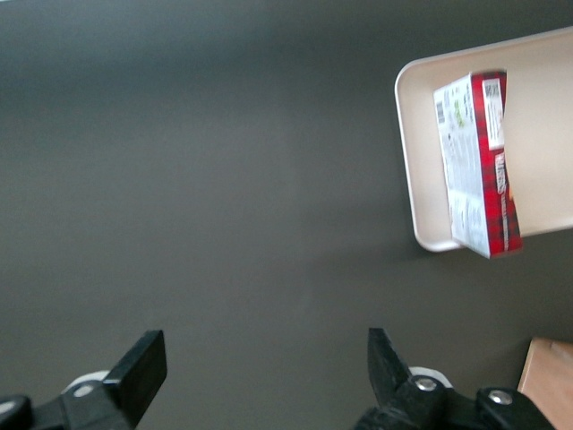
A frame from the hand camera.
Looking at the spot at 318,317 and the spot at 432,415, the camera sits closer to the spot at 432,415.
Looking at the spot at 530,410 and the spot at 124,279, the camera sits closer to the spot at 530,410.
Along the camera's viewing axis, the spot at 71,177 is 0.513m out.
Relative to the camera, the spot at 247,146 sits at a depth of 0.497m.
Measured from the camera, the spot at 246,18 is 0.467m away.
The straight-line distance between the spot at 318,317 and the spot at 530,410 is 0.463m.
